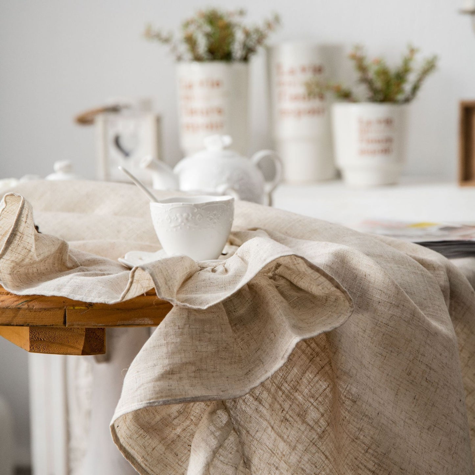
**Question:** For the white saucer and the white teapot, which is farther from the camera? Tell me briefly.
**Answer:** The white teapot is deeper.

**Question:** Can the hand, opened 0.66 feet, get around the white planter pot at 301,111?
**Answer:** Yes.

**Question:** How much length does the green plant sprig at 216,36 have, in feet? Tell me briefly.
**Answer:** It's about 0.9 feet long.

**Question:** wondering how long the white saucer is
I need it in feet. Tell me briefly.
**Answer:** around 0.4 feet

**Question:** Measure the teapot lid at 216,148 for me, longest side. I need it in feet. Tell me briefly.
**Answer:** Best guess, 0.2 feet.

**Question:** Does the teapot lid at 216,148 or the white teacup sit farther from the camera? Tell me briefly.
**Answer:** Looks like the teapot lid.

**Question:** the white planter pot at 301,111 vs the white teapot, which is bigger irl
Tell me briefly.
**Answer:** my pick is the white planter pot

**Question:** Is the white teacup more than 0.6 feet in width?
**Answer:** No.

